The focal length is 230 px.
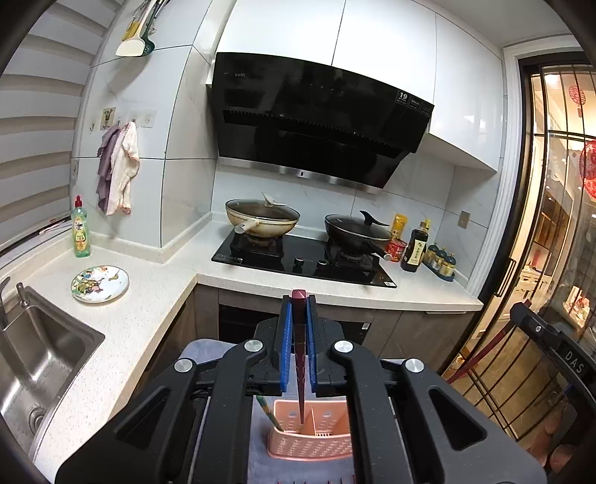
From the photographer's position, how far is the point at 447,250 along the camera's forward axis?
3.917 feet

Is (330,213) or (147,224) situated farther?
(330,213)

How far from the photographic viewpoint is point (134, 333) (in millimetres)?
396

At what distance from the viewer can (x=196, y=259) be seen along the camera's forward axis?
799 mm

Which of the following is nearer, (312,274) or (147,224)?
(147,224)

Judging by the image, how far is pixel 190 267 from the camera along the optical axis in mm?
737

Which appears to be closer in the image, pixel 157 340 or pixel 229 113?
pixel 157 340

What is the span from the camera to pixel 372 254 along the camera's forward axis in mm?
1024

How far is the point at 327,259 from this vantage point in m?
1.043

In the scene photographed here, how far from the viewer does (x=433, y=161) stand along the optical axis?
1.212 meters

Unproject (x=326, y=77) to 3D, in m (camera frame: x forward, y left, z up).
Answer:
(0.692, -0.105, 0.612)

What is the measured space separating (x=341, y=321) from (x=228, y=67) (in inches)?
42.26

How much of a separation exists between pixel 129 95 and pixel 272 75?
532 millimetres

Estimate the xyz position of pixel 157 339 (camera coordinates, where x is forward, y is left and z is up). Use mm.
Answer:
(430, 334, -231)

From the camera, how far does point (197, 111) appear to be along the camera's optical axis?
0.724 m

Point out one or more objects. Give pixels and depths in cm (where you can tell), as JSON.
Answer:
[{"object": "pink slotted utensil basket", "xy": [311, 439]}, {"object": "green-handled utensil", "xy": [267, 411], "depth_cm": 20.9}, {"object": "dark red chopstick", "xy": [300, 357]}]

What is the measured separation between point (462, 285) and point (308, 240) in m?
0.931

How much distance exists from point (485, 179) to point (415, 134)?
58.3 centimetres
